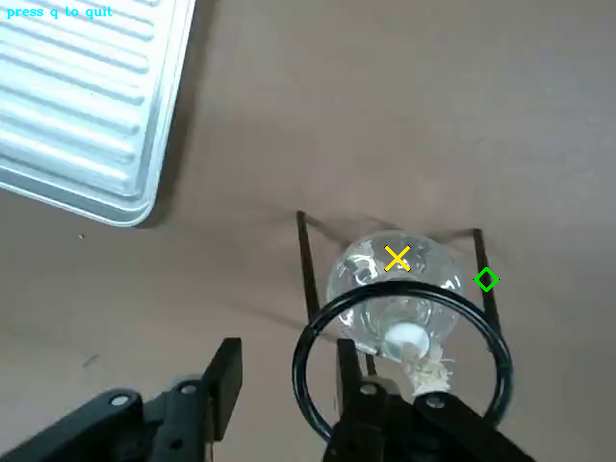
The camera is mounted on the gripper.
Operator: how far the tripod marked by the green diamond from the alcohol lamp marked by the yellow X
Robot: 7.5 cm
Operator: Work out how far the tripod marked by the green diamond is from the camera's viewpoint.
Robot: 24.2 cm
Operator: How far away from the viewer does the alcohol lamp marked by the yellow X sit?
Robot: 21.0 cm
